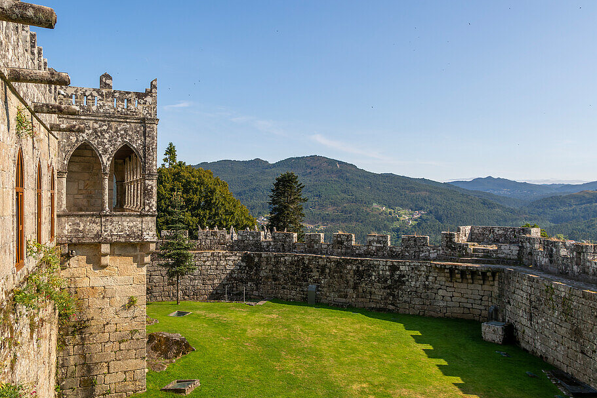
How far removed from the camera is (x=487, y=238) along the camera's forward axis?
62.5ft

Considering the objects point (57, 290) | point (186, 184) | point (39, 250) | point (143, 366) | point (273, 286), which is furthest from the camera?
point (186, 184)

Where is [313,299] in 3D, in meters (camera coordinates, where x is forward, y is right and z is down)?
(18.46, 0.67, 4.41)

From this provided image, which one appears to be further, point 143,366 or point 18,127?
point 143,366

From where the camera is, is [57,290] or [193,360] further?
[193,360]

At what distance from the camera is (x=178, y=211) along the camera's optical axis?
1982 centimetres

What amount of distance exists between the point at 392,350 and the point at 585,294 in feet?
17.8

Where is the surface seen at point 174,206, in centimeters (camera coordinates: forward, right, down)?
(2480, -732, 43)

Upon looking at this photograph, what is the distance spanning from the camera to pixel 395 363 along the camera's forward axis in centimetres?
1195

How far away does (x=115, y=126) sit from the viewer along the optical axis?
407 inches

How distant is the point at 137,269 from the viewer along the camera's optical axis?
10.4 metres

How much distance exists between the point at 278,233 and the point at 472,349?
10.00 meters

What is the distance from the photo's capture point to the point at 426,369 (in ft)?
37.9

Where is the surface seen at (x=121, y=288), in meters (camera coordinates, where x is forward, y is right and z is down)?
(10.25, -4.33, 2.19)

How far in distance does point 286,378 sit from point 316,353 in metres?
1.94

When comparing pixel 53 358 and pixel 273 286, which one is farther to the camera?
pixel 273 286

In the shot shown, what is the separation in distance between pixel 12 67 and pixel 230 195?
29.9m

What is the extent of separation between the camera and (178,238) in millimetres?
17889

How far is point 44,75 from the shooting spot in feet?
15.6

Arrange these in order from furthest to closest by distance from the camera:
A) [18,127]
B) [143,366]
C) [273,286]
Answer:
[273,286] > [143,366] > [18,127]

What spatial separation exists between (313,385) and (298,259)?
8.64 metres

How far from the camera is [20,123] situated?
5.76 metres

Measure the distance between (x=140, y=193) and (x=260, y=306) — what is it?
8830mm
